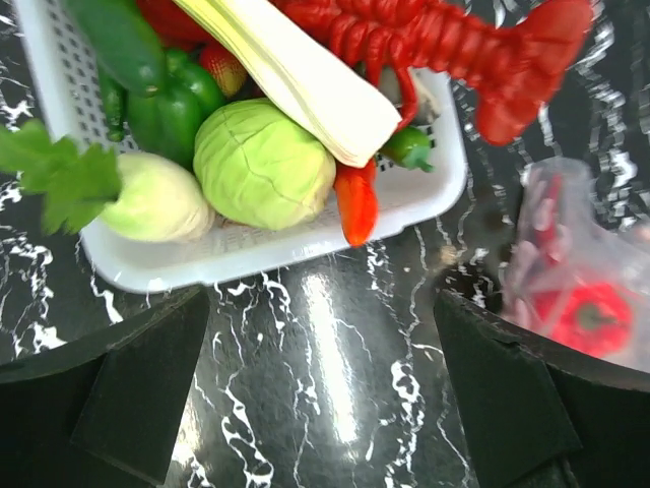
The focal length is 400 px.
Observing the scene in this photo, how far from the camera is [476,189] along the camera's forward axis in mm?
410

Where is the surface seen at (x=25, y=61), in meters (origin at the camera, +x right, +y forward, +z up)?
(-0.254, 0.331, 0.157)

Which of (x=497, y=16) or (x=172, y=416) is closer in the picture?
(x=172, y=416)

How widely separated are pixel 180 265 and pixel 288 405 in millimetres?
185

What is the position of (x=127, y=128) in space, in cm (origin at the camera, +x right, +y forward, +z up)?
(-14.8, 29.2, 8.9)

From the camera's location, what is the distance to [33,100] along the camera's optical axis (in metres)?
0.331

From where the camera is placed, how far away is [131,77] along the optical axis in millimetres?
208

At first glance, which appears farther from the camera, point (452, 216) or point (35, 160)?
point (452, 216)

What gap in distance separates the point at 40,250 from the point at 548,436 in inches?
15.06

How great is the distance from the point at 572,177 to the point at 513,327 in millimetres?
402

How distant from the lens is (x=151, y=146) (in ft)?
0.947

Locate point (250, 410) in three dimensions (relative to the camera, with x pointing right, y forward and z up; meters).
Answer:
(-0.070, 0.360, -0.148)

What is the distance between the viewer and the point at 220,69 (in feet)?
0.961

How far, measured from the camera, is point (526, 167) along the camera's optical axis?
423 millimetres

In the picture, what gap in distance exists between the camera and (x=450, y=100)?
0.949ft

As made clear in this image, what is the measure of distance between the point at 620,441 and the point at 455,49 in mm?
238

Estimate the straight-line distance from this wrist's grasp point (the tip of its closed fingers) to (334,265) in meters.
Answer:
0.230

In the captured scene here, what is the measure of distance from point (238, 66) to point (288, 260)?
157mm

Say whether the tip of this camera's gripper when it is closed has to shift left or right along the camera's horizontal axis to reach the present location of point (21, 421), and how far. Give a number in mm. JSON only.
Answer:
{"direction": "left", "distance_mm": 44}

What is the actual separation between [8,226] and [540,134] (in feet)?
1.701

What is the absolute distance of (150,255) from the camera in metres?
0.263

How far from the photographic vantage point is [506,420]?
9.2 cm

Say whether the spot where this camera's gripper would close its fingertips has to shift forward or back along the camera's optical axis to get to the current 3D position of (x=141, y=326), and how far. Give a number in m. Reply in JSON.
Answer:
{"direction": "back", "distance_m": 0.050}

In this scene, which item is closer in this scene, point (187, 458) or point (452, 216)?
point (187, 458)

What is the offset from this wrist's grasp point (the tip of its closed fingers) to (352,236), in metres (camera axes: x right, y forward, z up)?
(0.017, 0.073, 0.026)

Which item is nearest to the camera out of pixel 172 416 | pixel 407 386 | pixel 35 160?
pixel 172 416

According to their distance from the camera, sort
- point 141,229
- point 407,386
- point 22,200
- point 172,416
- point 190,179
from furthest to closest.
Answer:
point 407,386 > point 22,200 > point 190,179 > point 141,229 > point 172,416
